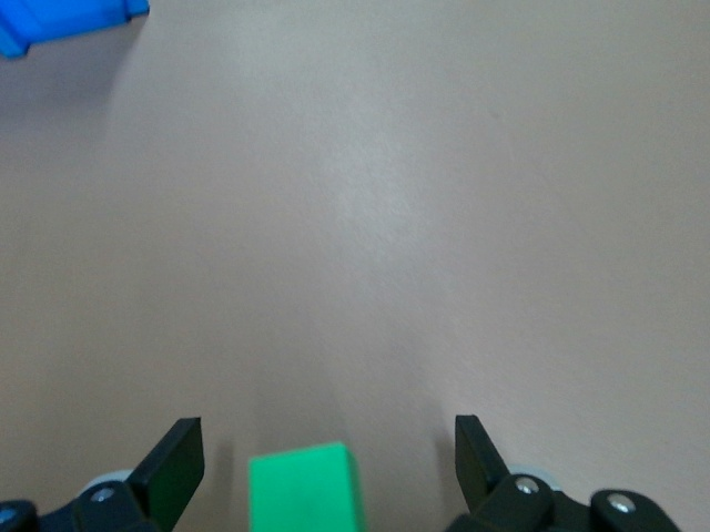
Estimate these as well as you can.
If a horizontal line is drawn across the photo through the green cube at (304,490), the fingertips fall above it.
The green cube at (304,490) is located 1 in from the end effector's fingertips.
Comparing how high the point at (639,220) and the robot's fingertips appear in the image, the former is higher.
